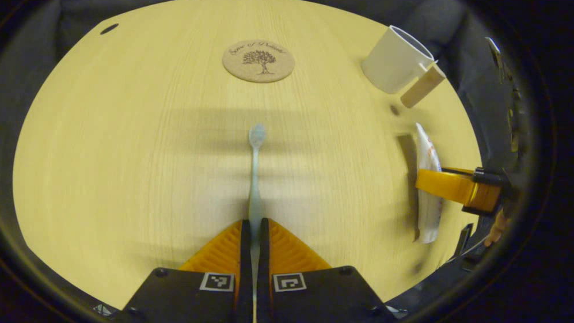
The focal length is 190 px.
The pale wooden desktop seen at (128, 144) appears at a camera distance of 14.6 cm.
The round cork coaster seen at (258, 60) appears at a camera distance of 21.8 cm.
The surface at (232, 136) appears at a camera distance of 17.8 cm.
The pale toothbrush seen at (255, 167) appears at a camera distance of 17.2 cm.
